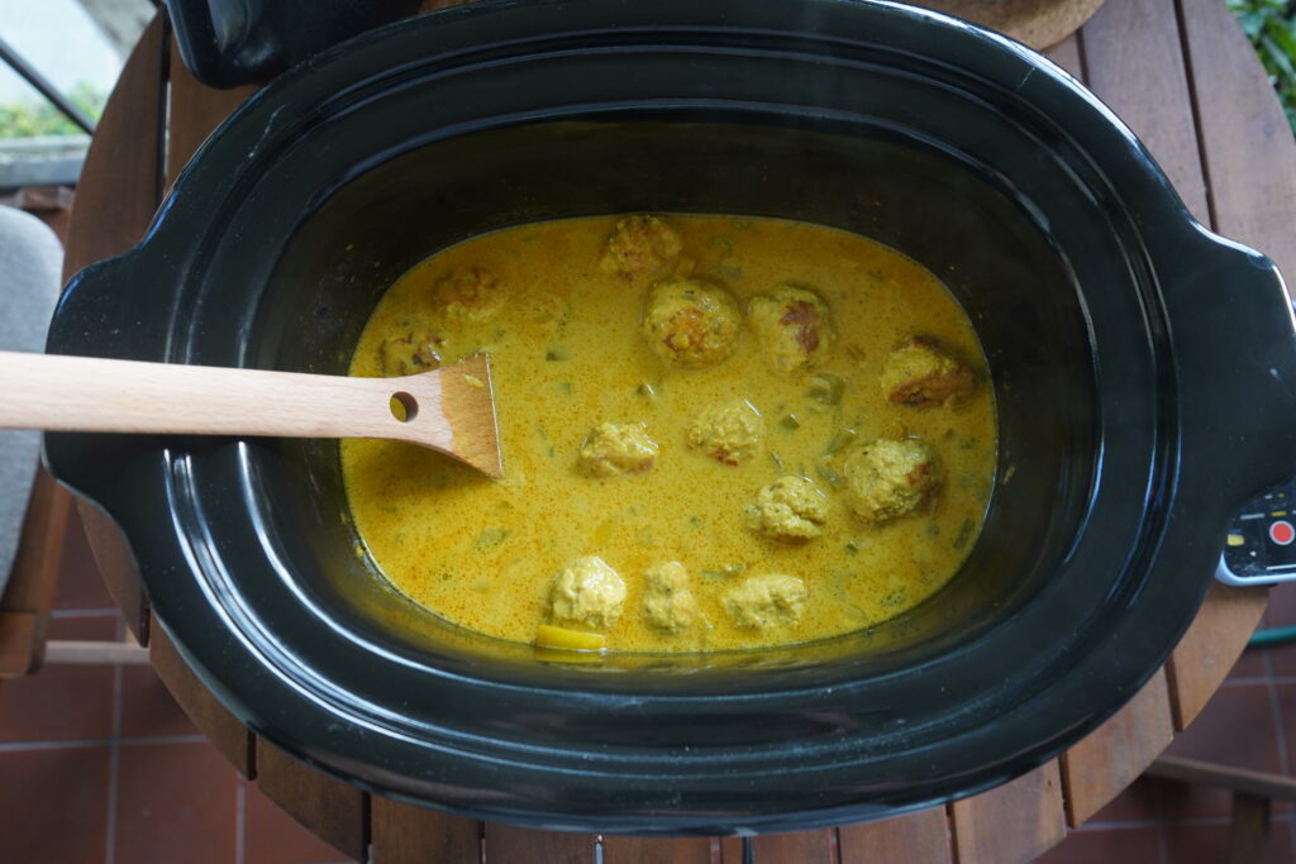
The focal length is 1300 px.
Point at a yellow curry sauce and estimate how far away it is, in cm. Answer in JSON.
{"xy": [680, 433], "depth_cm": 54.1}
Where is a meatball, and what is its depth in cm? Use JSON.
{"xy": [889, 478], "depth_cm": 51.6}
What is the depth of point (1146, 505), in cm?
42.8
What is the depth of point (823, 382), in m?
0.54
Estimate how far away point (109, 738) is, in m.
0.73
